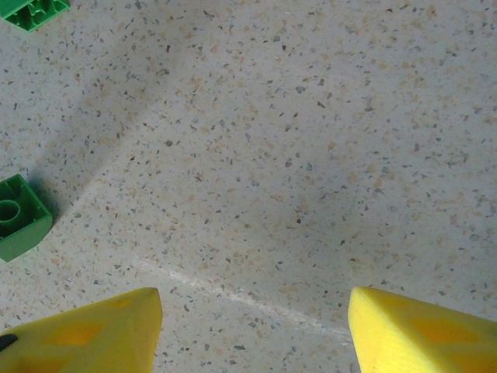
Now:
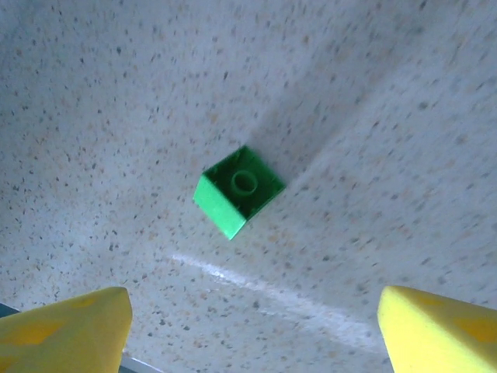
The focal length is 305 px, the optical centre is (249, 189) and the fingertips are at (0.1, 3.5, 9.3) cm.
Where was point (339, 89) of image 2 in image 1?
[104, 125]
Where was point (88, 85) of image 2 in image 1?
out of view
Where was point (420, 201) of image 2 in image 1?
[167, 233]
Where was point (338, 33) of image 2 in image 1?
[102, 71]
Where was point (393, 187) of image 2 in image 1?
[146, 219]
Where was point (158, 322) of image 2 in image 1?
out of view
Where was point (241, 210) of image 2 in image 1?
out of view
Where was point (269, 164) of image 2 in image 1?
[50, 191]
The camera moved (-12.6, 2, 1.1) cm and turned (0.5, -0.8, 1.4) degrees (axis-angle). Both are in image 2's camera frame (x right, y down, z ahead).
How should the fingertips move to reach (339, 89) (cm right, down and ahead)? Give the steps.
In image 1: (104, 125)
Lens distortion: small
Without the rotation = (104, 125) rotated by (-0.5, 0.8, -1.4) degrees = (108, 132)
Disparity in x = 108 - 339 = -231 px
Pixels from centre = 108 - 249 = -141 px
Depth = (focal length · move right - pixels from centre · move ahead) / disparity = (305 · (-12.6) - (-141) · 1.1) / (-231) = (-3843 - (-155.1)) / (-231) = -3687.9 / (-231) = 16.0 cm
Right of the camera = (x - centre x) · depth / focal length = (339 - 249) · 16.0 / 305 = 4.7 cm
Down from the camera = (y - centre y) · depth / focal length = (89 - 189) · 16.0 / 305 = -5.2 cm
Offset = (right, down, depth) - fingertips = (4.7, -5.2, 16.0) - (0.1, 3.5, 9.3) = (4.6, -8.7, 6.7) cm
Would the fingertips close on that exact spot? no
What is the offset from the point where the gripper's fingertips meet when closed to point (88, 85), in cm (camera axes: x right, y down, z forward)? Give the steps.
In image 1: out of view, so can't triangulate
Depth ≈ 19.4 cm
Right of the camera = (x - centre x) · depth / focal length = (88 - 249) · 19.4 / 305 = -10.2 cm
Down from the camera = (y - centre y) · depth / focal length = (85 - 189) · 19.4 / 305 = -6.6 cm
Offset = (right, down, depth) - fingertips = (-10.2, -6.6, 19.4) - (0.1, 3.5, 9.3) = (-10.3, -10.1, 10.1) cm
Would the fingertips close on that exact spot? no
